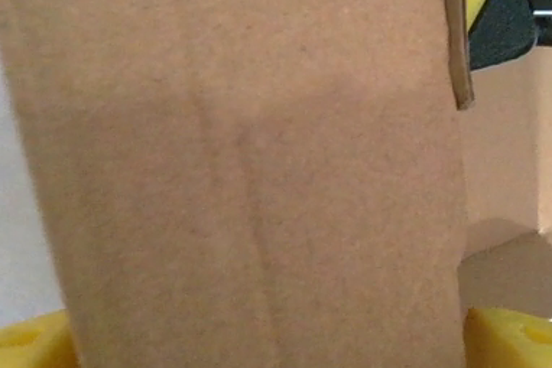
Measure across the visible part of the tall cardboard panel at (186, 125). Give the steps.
True size ≈ 5.1 cm
Endpoints: (23, 145), (451, 95)
Size in the image = √((451 − 23)² + (145 − 95)²) = 431 px
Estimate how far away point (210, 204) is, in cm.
6.1
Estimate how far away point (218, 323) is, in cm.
6.3
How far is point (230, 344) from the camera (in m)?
0.064
